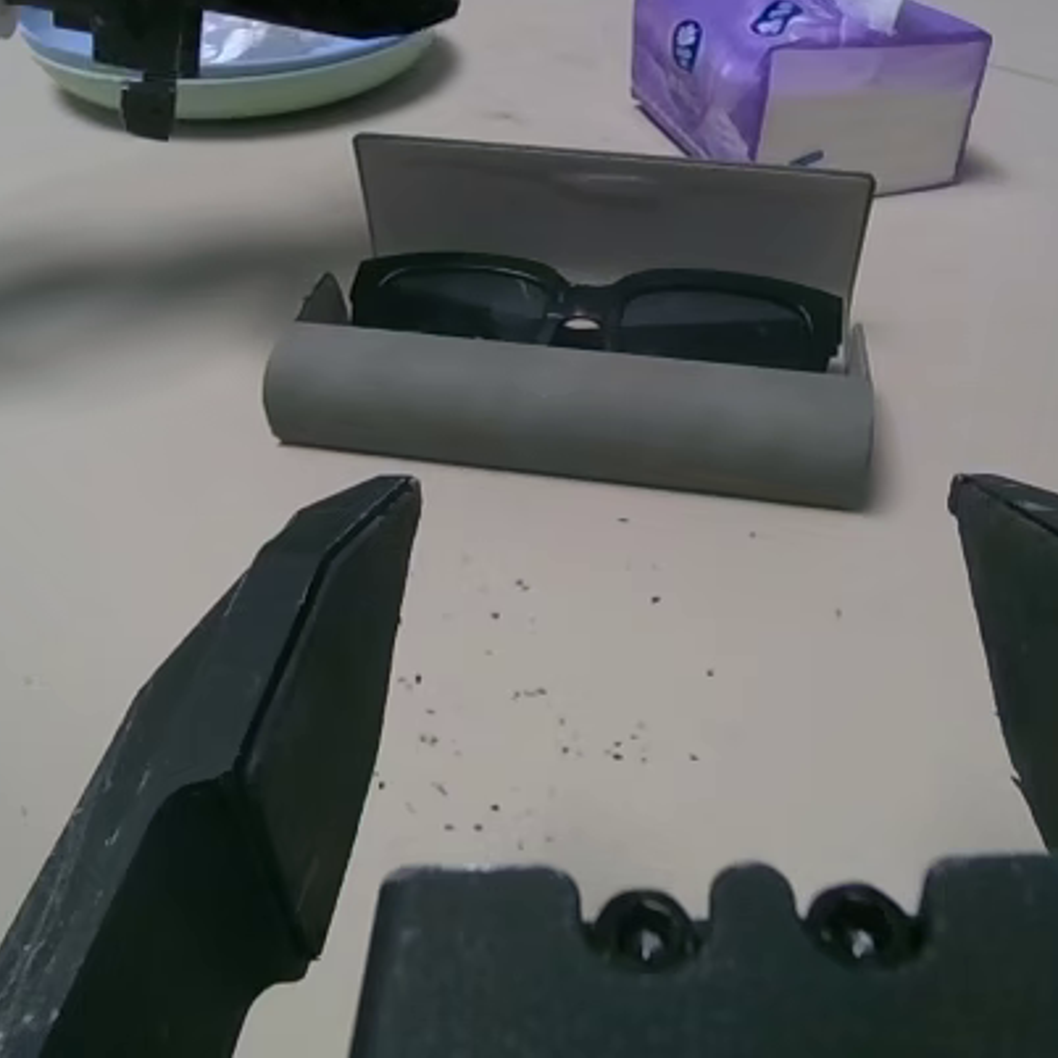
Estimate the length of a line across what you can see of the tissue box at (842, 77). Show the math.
True size ≈ 14.4 cm
Edges: (635, 36), (976, 104)
Size in pixels = sqrt((976 - 635)^2 + (104 - 36)^2) = 348 px
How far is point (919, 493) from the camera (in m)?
0.263
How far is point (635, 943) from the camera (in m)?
0.061
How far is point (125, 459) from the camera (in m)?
0.263
